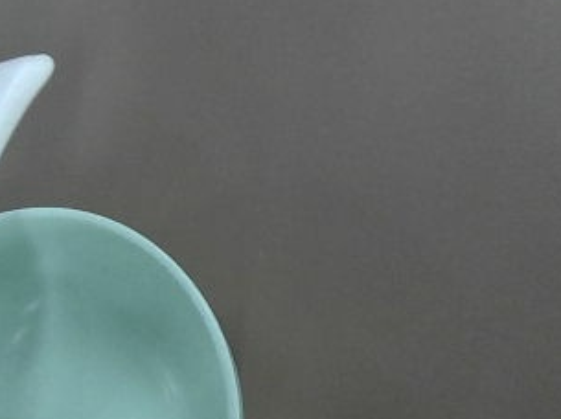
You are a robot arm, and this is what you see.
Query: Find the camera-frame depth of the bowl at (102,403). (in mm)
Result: 300 millimetres from the camera.
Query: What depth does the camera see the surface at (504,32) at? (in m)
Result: Approximately 0.304 metres.
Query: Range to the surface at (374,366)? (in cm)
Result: 28.9 centimetres, roughly.
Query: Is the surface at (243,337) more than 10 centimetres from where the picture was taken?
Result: yes
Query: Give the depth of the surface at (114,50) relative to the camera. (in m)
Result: 0.337 metres from the camera.
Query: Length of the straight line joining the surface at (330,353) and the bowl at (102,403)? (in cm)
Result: I'd say 8.2 centimetres.
